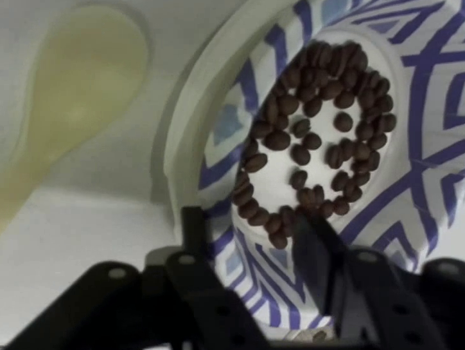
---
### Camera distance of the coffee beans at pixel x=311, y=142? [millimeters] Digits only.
210

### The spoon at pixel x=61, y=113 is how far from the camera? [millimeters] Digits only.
164

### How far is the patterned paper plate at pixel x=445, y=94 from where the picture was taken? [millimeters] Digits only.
213

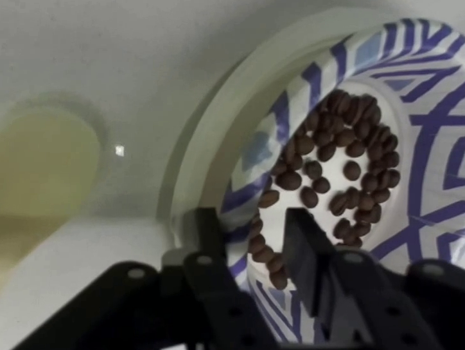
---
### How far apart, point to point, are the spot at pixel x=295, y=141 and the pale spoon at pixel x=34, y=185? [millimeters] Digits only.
103

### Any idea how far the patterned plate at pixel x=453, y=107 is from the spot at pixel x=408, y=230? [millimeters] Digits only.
58

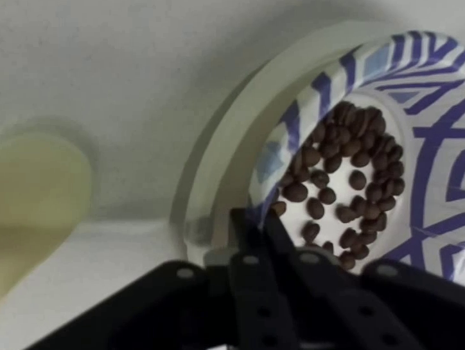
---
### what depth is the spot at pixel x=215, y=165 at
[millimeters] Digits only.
173

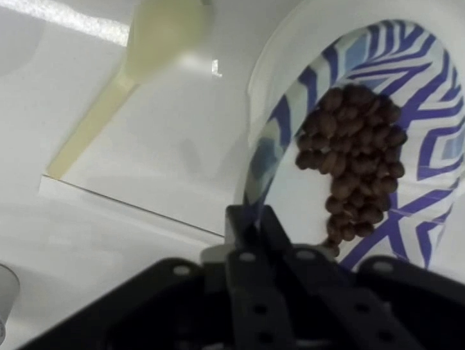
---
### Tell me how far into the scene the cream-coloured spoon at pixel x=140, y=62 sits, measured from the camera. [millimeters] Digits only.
270

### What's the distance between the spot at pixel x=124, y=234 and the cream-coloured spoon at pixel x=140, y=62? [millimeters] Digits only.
124

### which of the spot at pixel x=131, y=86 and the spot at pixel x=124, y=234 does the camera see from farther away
spot at pixel x=124, y=234

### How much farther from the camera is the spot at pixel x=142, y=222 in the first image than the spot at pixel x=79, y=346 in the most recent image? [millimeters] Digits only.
111

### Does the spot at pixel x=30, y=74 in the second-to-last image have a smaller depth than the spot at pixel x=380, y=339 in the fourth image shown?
Nope

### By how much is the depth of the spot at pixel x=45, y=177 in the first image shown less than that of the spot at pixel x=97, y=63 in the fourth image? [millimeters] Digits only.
99

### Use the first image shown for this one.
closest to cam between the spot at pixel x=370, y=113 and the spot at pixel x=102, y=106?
spot at pixel x=102, y=106

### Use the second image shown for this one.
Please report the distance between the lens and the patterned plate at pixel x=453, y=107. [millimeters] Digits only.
207

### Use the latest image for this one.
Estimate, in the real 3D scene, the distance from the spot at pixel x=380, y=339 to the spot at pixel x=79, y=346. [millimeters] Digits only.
57

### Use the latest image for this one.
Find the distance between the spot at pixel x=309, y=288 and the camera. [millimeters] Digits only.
114

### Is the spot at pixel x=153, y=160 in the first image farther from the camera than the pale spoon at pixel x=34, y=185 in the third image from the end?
Yep

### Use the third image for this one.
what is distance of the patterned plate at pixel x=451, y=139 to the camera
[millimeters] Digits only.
217

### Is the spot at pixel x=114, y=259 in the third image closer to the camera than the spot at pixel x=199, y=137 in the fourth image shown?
Yep

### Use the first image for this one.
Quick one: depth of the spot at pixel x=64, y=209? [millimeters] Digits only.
181

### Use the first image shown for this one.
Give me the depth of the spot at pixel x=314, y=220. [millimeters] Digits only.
159

